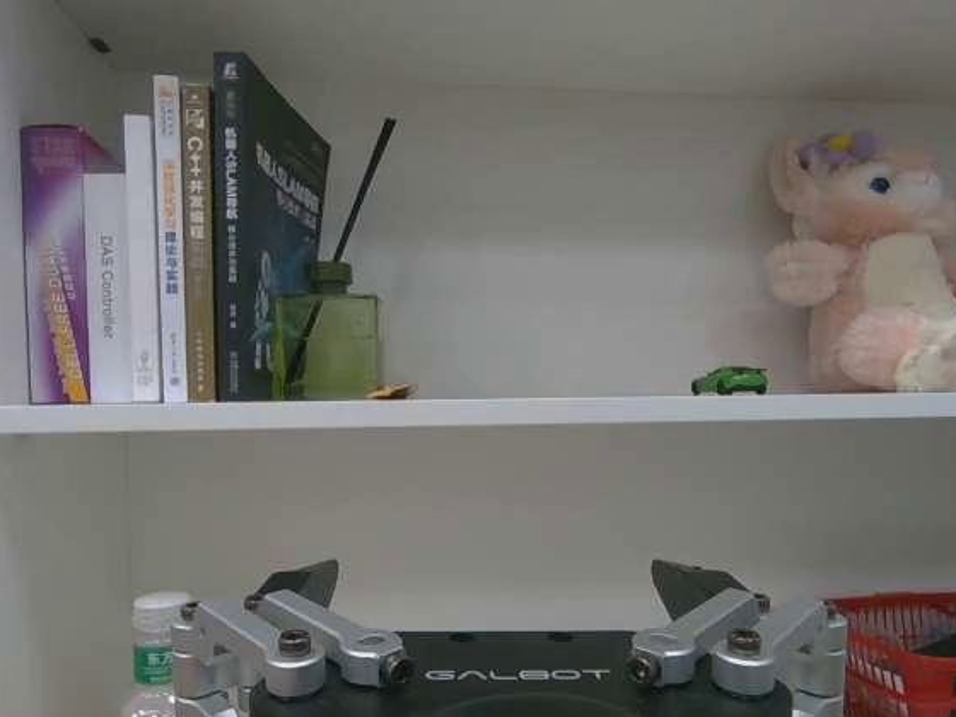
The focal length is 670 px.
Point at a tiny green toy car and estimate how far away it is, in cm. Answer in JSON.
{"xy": [726, 379], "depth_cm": 56.0}
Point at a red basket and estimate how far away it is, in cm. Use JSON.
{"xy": [934, 709], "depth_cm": 58.1}
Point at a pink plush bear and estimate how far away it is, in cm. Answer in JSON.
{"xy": [874, 268], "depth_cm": 63.0}
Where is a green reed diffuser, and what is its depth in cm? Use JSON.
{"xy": [328, 328], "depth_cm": 56.5}
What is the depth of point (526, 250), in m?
0.705
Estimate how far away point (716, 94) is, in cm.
71.4
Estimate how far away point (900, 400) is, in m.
0.494
